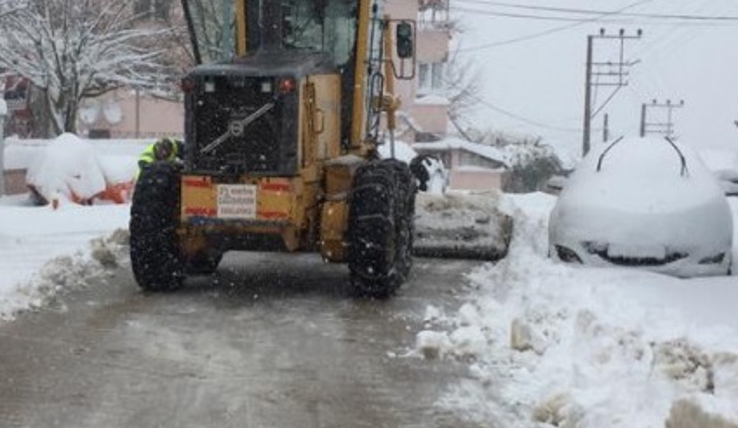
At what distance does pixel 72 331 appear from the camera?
8567 mm

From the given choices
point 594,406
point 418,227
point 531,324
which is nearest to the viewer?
point 594,406

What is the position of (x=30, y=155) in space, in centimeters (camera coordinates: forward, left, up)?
(2038, 639, 109)

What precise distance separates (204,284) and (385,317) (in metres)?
2.37

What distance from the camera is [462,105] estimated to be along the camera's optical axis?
71884mm

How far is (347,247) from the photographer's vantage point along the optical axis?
10.0m

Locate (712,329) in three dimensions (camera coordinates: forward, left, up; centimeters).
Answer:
(736, -219, -73)

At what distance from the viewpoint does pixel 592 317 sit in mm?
7915

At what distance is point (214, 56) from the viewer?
11.7 meters

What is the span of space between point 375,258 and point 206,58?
336 cm

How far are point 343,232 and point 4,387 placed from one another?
13.3ft

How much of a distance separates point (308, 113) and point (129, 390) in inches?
151

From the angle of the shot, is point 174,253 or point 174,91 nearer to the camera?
point 174,253

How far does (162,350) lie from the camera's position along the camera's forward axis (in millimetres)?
8021

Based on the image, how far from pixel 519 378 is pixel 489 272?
4.79m

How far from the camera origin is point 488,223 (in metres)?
13.8

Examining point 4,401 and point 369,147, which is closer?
point 4,401

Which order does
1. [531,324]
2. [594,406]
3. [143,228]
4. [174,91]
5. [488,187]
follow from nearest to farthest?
[594,406] < [531,324] < [143,228] < [174,91] < [488,187]

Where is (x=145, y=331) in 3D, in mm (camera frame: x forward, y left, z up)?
(8678, 1768, -928)

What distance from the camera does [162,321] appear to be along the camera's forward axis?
29.9ft

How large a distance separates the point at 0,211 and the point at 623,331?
11226 mm

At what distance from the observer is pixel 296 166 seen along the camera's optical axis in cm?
981

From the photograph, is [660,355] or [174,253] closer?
[660,355]
